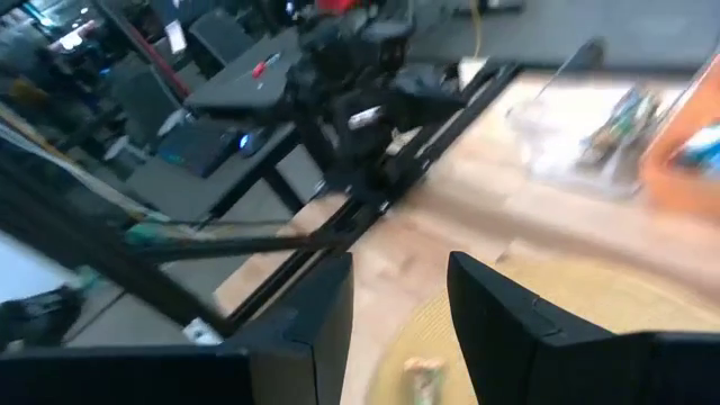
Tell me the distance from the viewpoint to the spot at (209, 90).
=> 123.6 cm.
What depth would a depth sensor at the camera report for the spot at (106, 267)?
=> 40.8 cm.
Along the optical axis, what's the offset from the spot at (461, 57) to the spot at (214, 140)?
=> -154.1 cm.
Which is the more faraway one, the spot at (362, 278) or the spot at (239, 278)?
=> The spot at (239, 278).
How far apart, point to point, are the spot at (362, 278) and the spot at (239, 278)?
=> 26.5 cm.
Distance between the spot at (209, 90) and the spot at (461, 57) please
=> 191.3 cm.
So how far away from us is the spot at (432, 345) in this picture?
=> 43.8 cm.
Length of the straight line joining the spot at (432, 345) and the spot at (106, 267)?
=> 38.8 cm.
